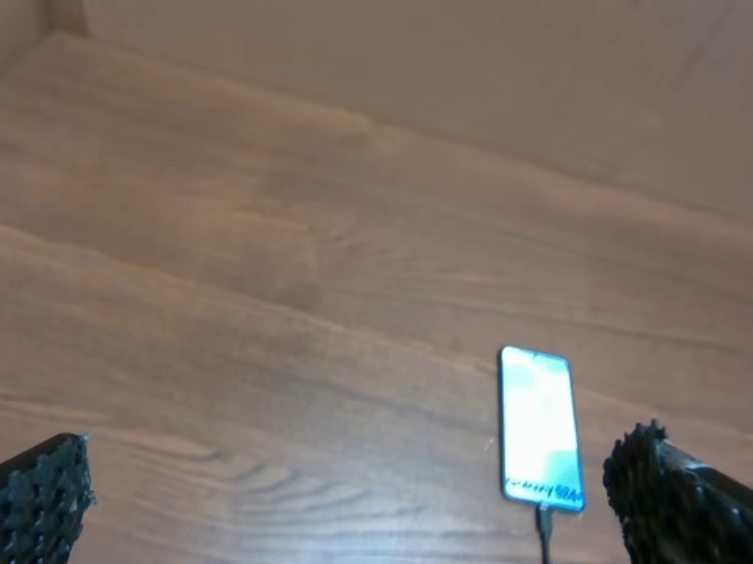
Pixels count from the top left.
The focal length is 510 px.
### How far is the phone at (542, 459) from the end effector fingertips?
44.8 cm

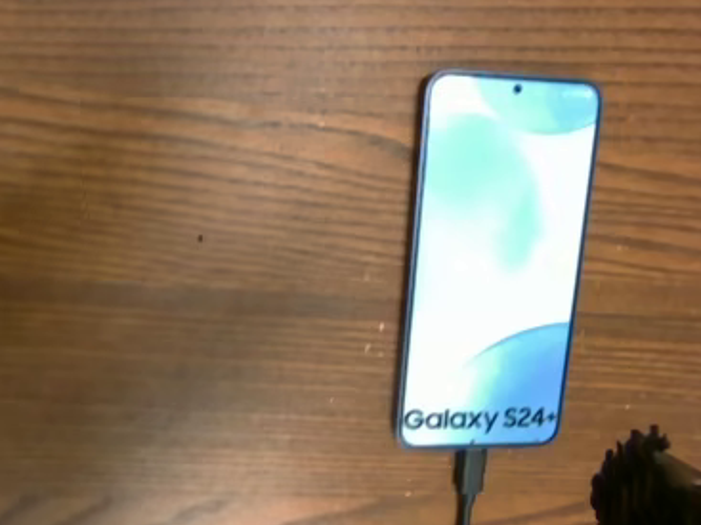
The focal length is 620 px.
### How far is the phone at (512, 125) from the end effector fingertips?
20.2 cm

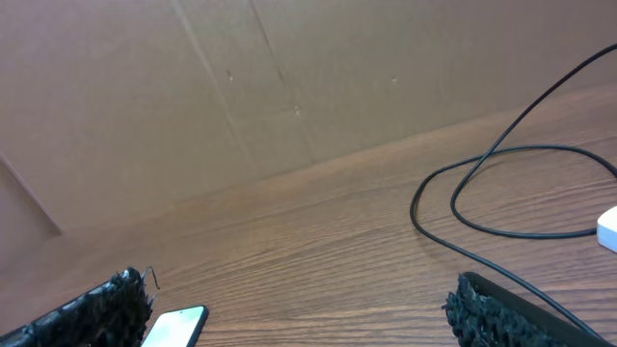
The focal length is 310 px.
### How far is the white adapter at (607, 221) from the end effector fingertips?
30.5 cm

